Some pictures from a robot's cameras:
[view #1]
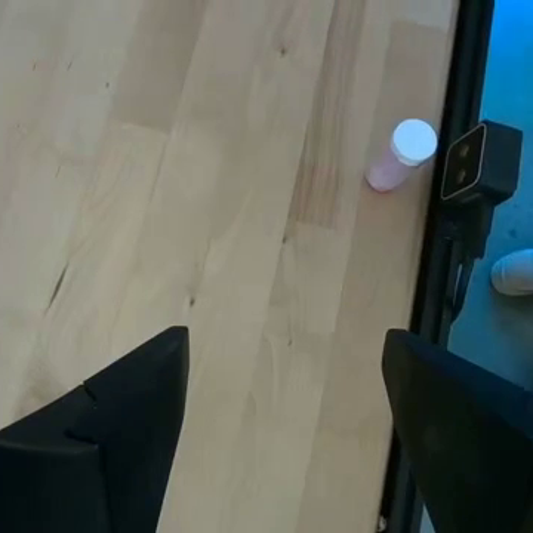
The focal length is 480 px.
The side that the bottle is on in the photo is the right.
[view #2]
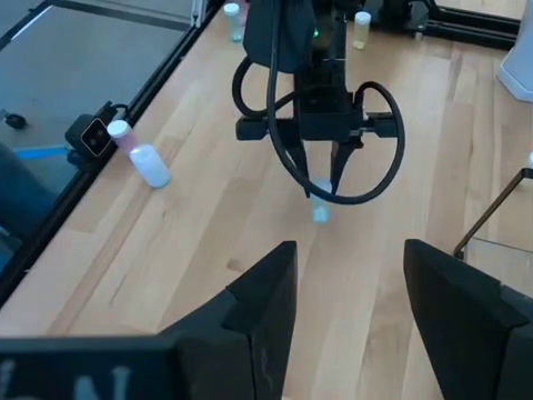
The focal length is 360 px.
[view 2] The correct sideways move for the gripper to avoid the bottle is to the right.
